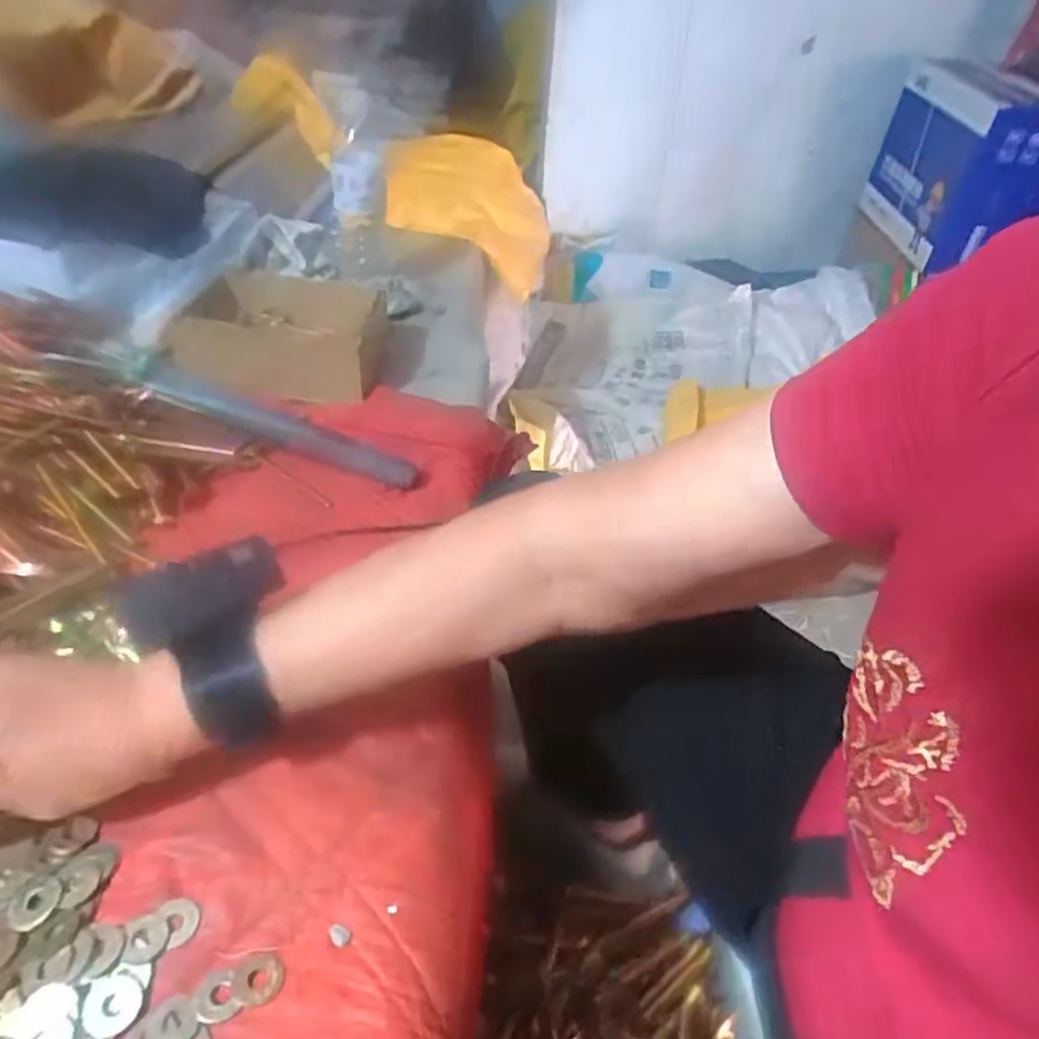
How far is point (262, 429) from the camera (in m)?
0.575
